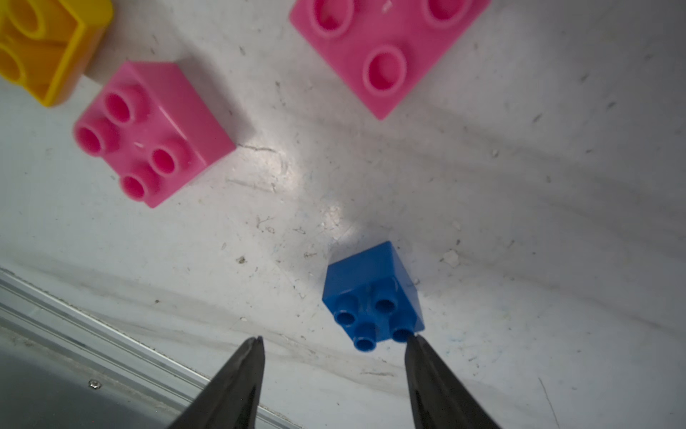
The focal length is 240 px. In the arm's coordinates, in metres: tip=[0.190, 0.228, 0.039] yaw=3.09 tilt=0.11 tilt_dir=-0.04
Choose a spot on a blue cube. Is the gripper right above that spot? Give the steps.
Blue cube: pixel (372, 293)
Spot straight below the gripper: (340, 296)
Error right in the picture ≈ 0.013 m
Error up in the picture ≈ 0.026 m
Picture right, in the arm's axes = (cos(yaw), sin(yaw)) = (cos(3.09), sin(3.09)) = (-0.999, 0.052)
Picture up, in the arm's axes = (-sin(yaw), cos(yaw)) = (-0.052, -0.999)
Move = error right · picture right + error up · picture up = 0.013 · (-0.999, 0.052) + 0.026 · (-0.052, -0.999) = (-0.014, -0.025) m
New position = tip + move = (0.190, 0.228) + (-0.014, -0.025) = (0.176, 0.203) m
Length of the move = √((-0.014)² + (-0.025)²) = 0.029 m
Lined up (within 0.02 m)? 0.029 ≥ 0.02, so no
